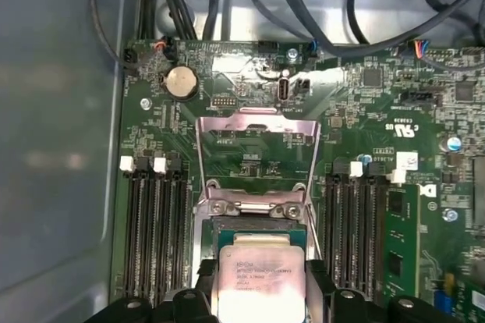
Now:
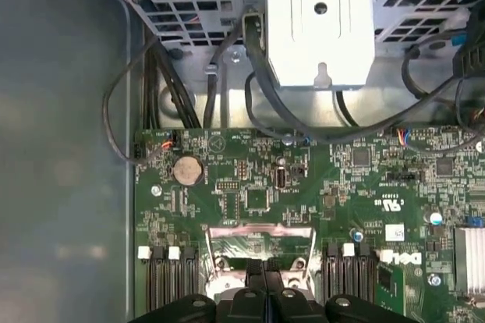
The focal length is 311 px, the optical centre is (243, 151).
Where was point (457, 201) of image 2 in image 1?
[477, 130]
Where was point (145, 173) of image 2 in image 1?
[135, 85]
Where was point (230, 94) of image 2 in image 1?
[232, 11]
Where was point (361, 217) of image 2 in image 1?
[370, 142]
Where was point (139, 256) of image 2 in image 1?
[122, 168]
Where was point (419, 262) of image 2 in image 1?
[433, 195]
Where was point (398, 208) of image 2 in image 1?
[412, 134]
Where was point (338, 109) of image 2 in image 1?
[349, 29]
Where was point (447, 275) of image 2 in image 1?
[465, 211]
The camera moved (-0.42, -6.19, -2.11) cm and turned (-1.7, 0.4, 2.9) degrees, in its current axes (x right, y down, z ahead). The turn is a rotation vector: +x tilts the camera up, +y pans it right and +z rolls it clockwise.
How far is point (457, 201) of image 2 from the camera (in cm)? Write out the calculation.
In image 1: (477, 130)
Lens distortion: small
Without the rotation = (477, 130) rotated by (1.7, -0.4, -2.9) degrees = (473, 109)
Shift in y = 109 - 201 = -92 px
Pixels from centre = 109 - 151 = -42 px
Depth = (focal length * move down - pixels from centre * move ahead) / shift = (311 * (-6.19) - (-42) * (-2.11)) / (-92) = (-1925.09 - 88.62) / (-92) = -2013.71 / (-92) = 21.9 cm
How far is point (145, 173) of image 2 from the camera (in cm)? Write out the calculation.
In image 1: (135, 85)
Lens distortion: small
Without the rotation = (135, 85) rotated by (1.7, -0.4, -2.9) degrees = (128, 81)
Shift in y = 81 - 173 = -92 px
Pixels from centre = 81 - 151 = -70 px
Depth = (focal length * move down - pixels from centre * move ahead) / shift = (311 * (-6.19) - (-70) * (-2.11)) / (-92) = (-1925.09 - 147.7) / (-92) = -2072.79 / (-92) = 22.5 cm
